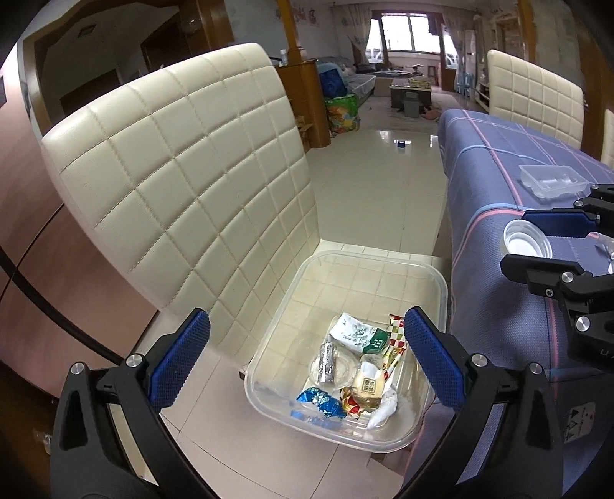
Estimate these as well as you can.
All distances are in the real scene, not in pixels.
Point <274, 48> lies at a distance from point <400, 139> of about 1541 mm.
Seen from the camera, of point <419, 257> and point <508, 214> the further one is point <419, 257>.
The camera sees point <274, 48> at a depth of 1657 mm.
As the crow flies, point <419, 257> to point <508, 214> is 371 mm.
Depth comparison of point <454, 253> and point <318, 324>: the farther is point <318, 324>.
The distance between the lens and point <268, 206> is 400 mm.
